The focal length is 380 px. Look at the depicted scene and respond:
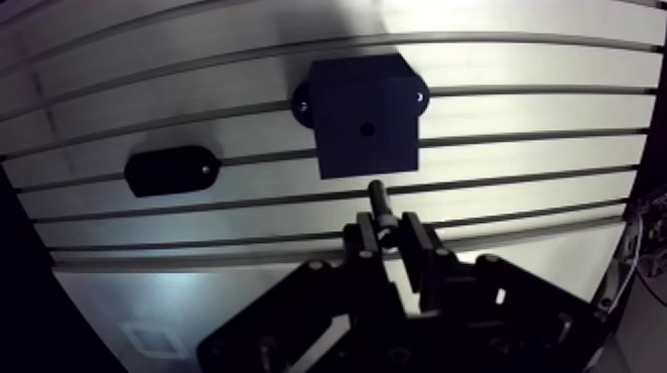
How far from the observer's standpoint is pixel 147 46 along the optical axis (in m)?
0.295

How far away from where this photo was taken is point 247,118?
0.335m

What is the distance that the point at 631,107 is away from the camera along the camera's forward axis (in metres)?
0.307

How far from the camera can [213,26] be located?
0.288 meters

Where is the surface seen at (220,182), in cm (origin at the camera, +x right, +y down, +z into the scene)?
(-9.8, -0.8, 37.3)

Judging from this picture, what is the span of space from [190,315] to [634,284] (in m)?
2.562

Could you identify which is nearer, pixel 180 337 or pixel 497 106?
pixel 497 106

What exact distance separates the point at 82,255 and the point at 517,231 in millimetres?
557

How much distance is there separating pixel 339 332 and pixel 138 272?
0.901 feet

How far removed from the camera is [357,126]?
0.263 m

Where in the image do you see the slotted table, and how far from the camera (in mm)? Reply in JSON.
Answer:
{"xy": [517, 169], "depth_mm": 356}

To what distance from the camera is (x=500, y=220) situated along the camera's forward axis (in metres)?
0.395

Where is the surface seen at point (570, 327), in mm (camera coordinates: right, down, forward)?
(78, 43, 94)

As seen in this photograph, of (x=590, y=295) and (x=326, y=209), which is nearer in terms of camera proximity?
(x=326, y=209)

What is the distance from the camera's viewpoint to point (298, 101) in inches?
12.52

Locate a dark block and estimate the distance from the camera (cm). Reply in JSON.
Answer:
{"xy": [364, 118], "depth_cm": 25.9}

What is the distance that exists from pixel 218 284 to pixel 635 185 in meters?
0.557

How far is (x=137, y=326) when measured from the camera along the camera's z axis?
499mm

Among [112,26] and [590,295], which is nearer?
[112,26]
